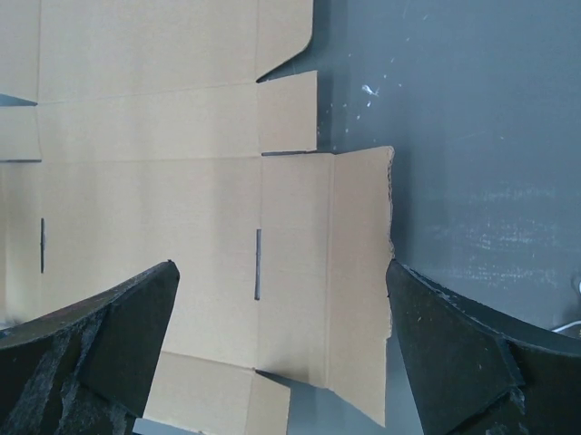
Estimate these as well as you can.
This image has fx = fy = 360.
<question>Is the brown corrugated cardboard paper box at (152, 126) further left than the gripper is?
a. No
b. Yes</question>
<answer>b</answer>
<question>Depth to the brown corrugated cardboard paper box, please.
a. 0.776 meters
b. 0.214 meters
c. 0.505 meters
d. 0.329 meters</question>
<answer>d</answer>
